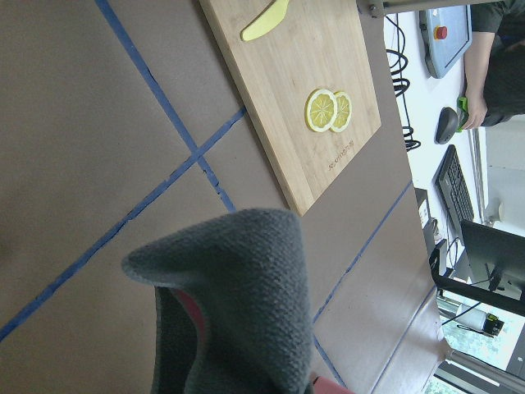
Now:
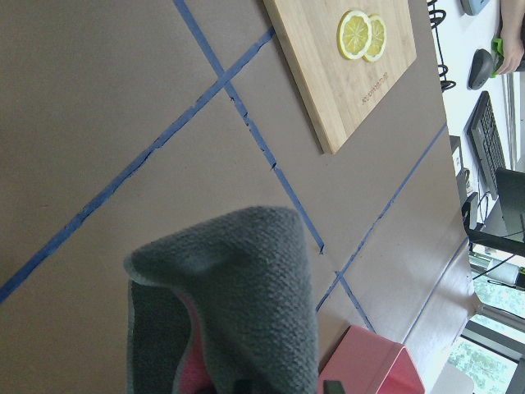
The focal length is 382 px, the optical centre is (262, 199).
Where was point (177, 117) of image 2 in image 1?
[151, 191]
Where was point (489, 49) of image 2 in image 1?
[454, 107]
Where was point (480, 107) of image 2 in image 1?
[447, 160]
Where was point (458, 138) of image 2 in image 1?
[425, 191]
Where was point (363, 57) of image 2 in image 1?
[330, 128]
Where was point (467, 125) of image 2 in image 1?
[435, 177]
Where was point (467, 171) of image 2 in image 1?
[436, 220]
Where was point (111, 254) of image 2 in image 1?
[81, 321]
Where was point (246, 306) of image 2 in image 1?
moved
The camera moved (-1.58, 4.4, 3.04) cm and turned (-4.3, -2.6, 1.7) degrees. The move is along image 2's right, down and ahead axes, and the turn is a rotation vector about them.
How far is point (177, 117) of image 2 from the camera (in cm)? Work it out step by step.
Same point in image 1: (151, 191)
Lens distortion: small
Without the rotation = (151, 191) rotated by (4.3, 2.6, -1.7) degrees = (169, 166)
Shift in y = 166 - 117 = 49 px
Pixels from centre = 166 - 199 = -33 px
Depth = (focal length * move down - pixels from centre * move ahead) / shift = (382 * 4.4 - (-33) * 3.04) / 49 = (1680.8 - (-100.32)) / 49 = 1781.12 / 49 = 36.3 cm
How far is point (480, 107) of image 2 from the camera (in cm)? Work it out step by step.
Same point in image 1: (447, 160)
Lens distortion: small
Without the rotation = (447, 160) rotated by (4.3, 2.6, -1.7) degrees = (469, 124)
Shift in y = 124 - 107 = 17 px
Pixels from centre = 124 - 199 = -75 px
Depth = (focal length * move down - pixels from centre * move ahead) / shift = (382 * 4.4 - (-75) * 3.04) / 17 = (1680.8 - (-228)) / 17 = 1908.8 / 17 = 112.3 cm
